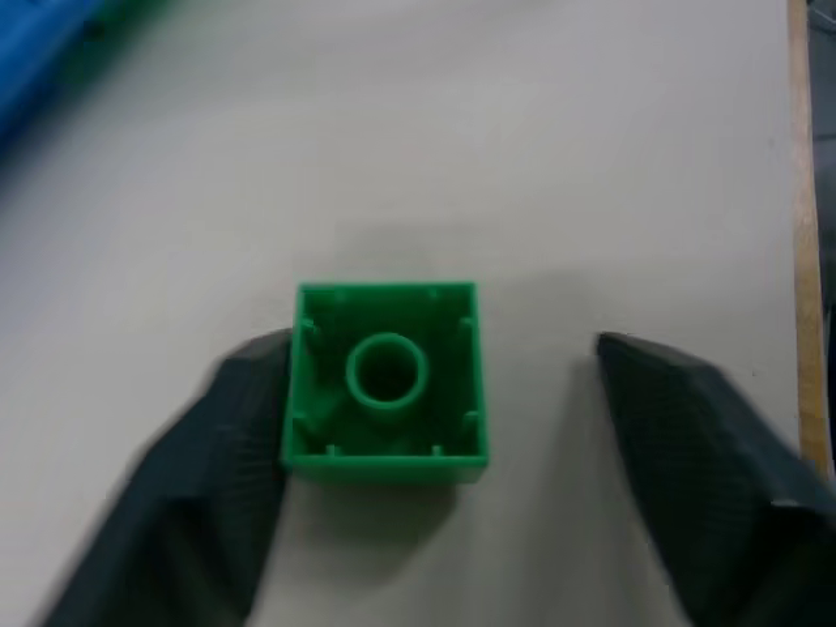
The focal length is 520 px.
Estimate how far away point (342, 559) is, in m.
0.094
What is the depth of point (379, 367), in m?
0.097
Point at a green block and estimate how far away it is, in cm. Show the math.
Pixel: (389, 417)
Edge pixels: (290, 383), (481, 383)
Span in the image = 481 - 290 = 191 px
Physical span ~ 3.1 cm
Distance = focal length * physical span / span in the image = 520 * 3.1 / 191 = 8.4 cm
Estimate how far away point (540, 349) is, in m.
0.113
